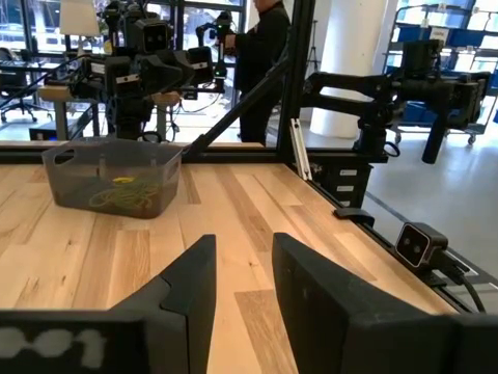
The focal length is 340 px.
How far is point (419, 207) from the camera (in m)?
2.564
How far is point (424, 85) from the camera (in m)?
0.654
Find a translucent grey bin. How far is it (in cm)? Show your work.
Position in the image: (114, 176)
Edge pixels: (105, 212), (113, 139)
Size in pixels = sqrt((113 - 105)^2 + (212 - 139)^2) = 73 px
True size: about 10.9 cm
Depth = focal length * true size / size in pixels = 340 * 10.9 / 73 = 50.8 cm
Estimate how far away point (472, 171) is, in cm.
340.8
